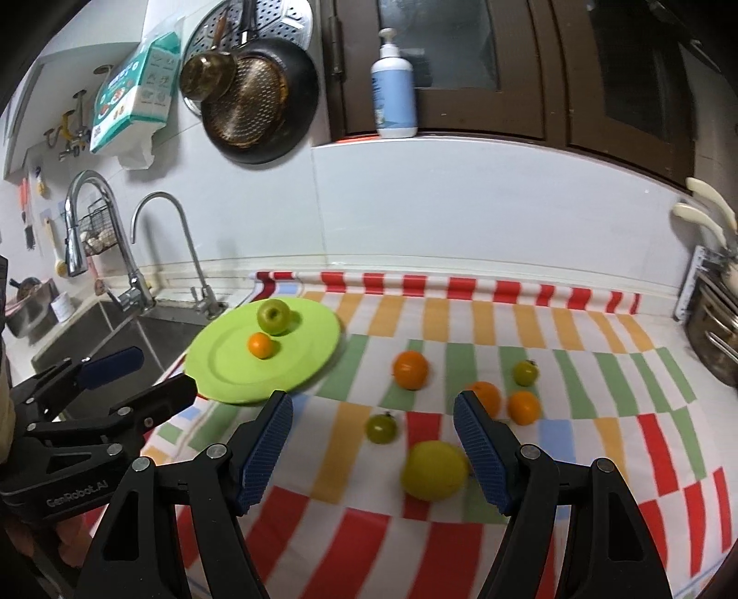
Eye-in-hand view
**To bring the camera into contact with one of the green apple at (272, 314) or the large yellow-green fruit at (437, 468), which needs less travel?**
The large yellow-green fruit

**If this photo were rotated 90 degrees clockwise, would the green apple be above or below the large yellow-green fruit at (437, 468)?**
Above

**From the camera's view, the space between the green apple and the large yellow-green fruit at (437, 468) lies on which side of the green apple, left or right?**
Right

